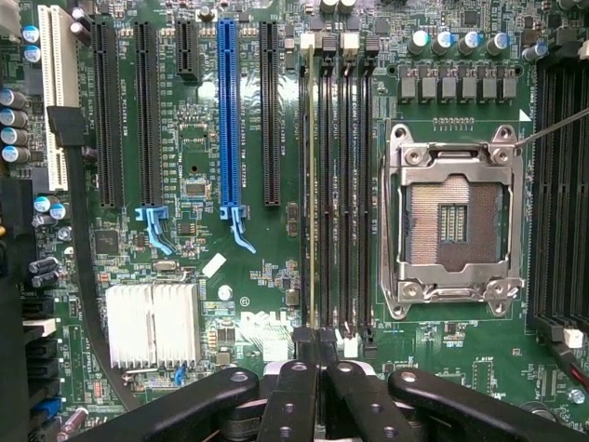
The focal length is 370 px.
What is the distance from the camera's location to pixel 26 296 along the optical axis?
0.633ft

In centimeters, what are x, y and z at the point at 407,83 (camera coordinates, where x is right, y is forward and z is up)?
(5.7, 18.5, 7.0)

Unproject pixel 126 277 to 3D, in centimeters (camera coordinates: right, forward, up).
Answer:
(-9.0, 19.4, -3.0)

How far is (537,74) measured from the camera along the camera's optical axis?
0.193m

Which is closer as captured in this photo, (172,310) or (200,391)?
(200,391)

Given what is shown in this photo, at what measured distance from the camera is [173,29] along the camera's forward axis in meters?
0.186

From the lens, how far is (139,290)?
7.19 inches

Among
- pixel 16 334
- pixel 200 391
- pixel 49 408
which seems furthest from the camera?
pixel 49 408

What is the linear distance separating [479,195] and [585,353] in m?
0.113

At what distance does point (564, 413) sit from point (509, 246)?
0.107 m

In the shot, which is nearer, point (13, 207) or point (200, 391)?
point (200, 391)

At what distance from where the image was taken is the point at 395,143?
0.191 meters

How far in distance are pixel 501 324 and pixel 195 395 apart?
0.179m

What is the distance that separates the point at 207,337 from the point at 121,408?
0.209 feet

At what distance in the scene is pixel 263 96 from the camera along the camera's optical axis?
0.186 m

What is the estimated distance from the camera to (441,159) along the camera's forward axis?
0.190 meters

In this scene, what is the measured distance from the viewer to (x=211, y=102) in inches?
7.45
